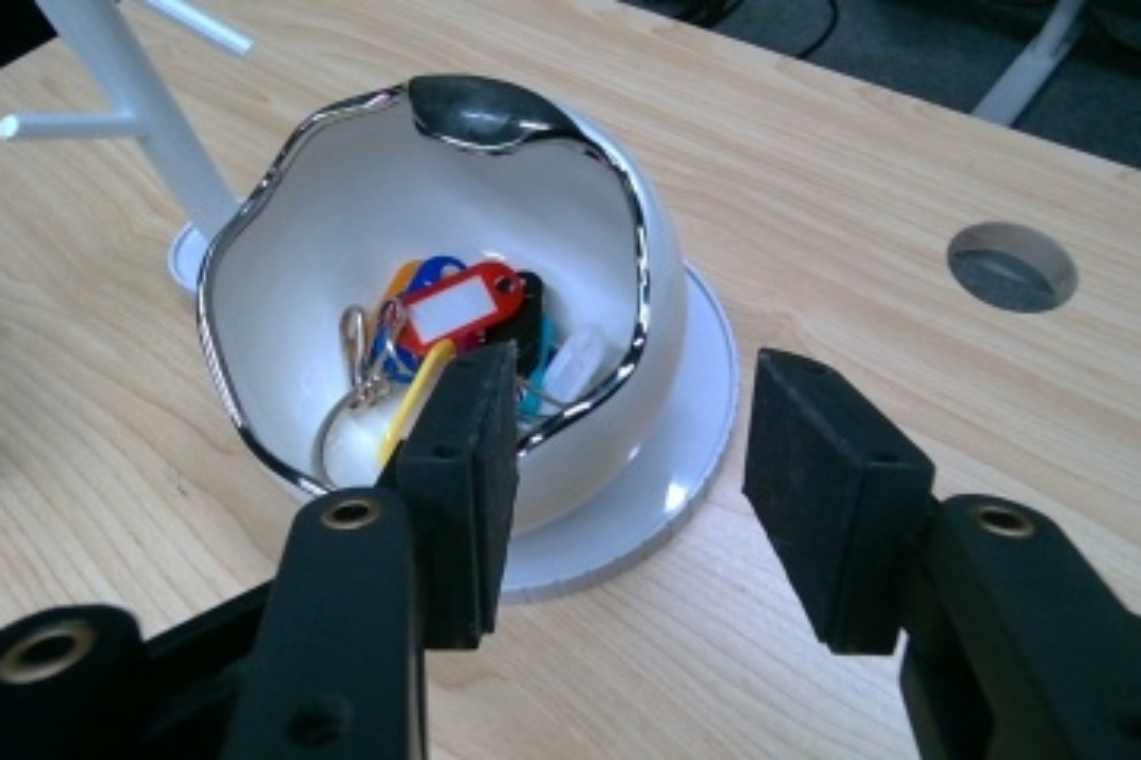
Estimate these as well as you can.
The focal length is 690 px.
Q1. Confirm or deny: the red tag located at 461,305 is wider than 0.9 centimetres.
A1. Yep

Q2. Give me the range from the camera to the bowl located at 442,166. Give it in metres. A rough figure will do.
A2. 0.23 metres

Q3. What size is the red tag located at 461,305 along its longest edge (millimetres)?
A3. 43 millimetres

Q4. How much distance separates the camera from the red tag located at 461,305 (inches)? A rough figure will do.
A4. 9 inches

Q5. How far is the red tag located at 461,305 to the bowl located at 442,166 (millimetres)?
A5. 47 millimetres

